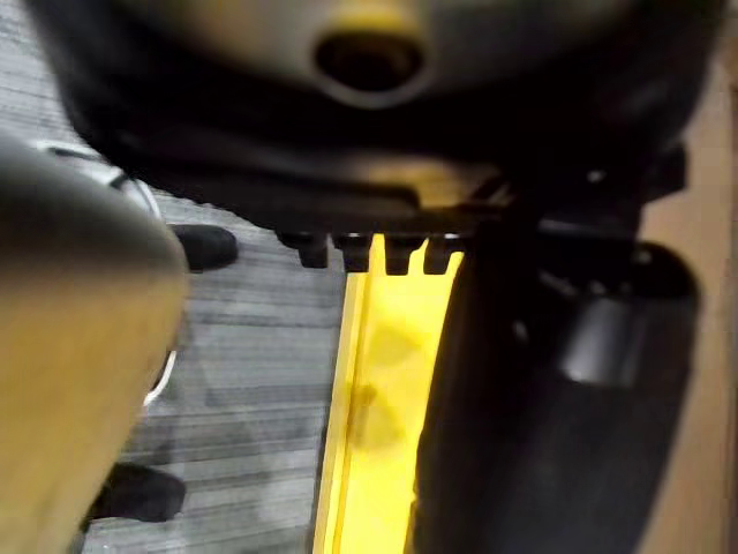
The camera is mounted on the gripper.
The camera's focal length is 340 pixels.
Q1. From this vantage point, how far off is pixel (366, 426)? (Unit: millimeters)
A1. 496

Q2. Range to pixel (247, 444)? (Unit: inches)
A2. 23.8

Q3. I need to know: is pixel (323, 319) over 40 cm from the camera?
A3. Yep

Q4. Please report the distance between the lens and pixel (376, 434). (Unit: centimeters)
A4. 50.1

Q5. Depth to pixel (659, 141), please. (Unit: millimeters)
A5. 53

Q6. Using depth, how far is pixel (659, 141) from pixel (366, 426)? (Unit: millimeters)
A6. 496

